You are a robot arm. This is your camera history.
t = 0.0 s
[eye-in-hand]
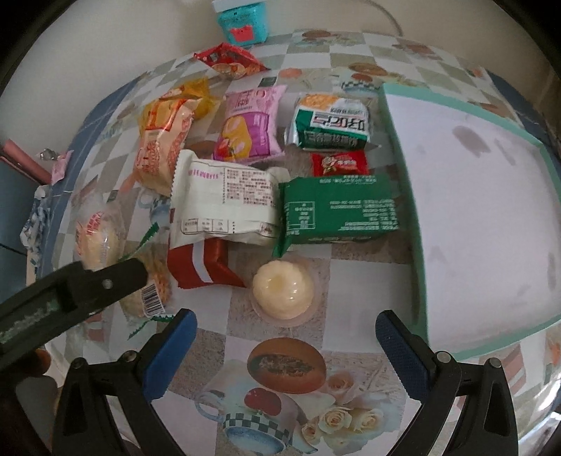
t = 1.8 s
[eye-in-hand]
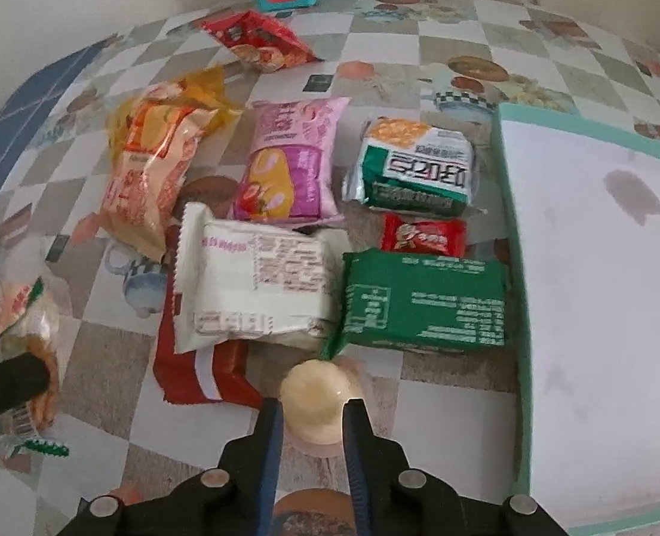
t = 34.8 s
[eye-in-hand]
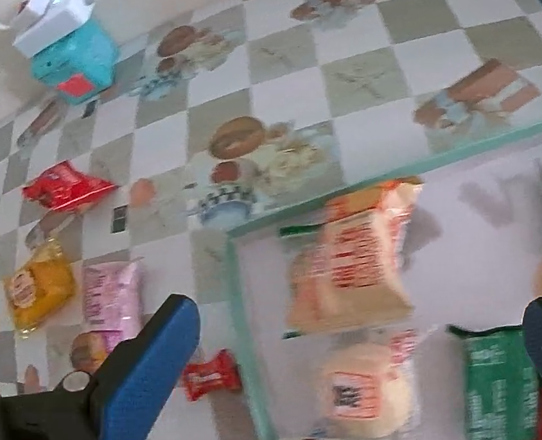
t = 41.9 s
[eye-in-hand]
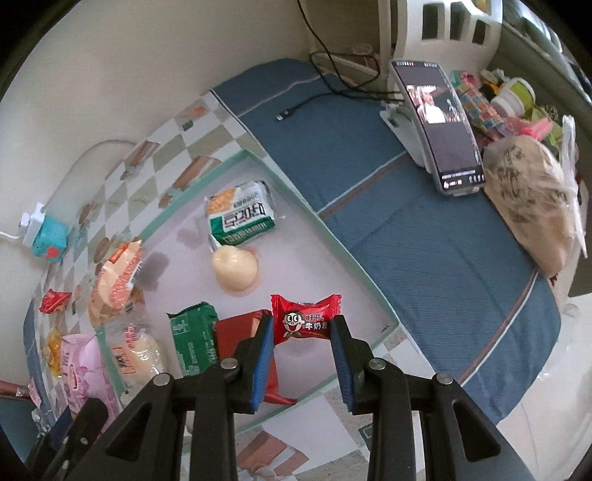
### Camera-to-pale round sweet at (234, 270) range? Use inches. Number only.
6.9

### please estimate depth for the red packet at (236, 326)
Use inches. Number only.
6.5

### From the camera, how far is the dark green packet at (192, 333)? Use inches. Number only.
6.7

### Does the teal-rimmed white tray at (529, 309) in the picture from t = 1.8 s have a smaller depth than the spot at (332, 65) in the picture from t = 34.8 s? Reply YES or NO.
YES

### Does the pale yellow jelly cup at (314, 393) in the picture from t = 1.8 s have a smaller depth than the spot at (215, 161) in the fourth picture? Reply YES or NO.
YES

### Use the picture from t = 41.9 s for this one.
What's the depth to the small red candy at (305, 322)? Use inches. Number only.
4.7

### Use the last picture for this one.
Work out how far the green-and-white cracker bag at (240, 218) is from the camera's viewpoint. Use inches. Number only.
7.6

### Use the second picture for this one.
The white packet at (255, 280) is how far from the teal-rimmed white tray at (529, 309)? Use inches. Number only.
4.5

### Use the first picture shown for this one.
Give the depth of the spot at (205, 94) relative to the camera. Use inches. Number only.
7.3

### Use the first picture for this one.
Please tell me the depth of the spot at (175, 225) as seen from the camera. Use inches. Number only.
4.5

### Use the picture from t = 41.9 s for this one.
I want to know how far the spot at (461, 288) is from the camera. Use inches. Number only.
6.7

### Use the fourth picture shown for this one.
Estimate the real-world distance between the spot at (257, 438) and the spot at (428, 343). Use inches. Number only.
6.9

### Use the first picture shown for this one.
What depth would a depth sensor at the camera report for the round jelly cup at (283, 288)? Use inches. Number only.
4.2

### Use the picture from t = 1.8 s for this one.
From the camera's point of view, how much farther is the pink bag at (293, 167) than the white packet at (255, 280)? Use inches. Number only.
1.3

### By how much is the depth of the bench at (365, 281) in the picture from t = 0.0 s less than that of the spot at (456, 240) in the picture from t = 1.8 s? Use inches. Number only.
1.7

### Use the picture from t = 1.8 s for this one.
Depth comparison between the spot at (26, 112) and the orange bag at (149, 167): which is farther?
spot at (26, 112)

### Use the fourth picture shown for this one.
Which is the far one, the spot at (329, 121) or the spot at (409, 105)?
spot at (329, 121)

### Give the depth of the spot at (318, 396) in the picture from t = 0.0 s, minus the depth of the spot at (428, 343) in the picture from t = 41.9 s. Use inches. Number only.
-1.8

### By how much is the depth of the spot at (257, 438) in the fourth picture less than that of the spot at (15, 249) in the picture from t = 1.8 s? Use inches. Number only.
3.2

